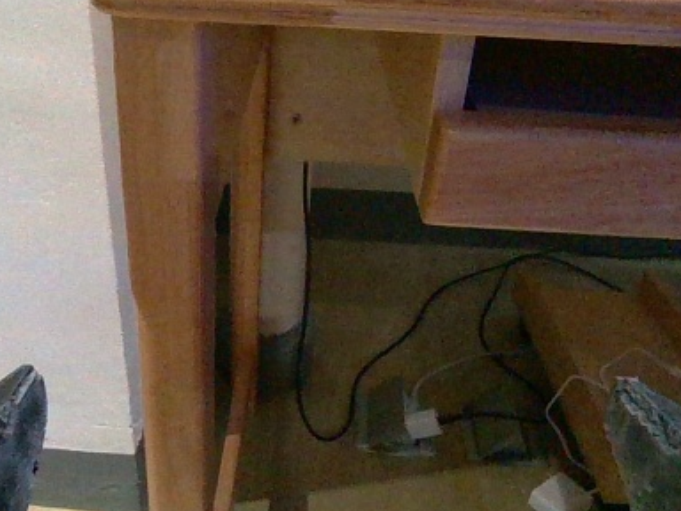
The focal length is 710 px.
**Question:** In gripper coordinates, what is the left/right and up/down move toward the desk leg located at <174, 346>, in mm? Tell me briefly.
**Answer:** Move the gripper 55 mm left and 165 mm down.

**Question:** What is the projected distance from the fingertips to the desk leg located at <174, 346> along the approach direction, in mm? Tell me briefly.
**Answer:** Roughly 225 mm ahead of the tips.

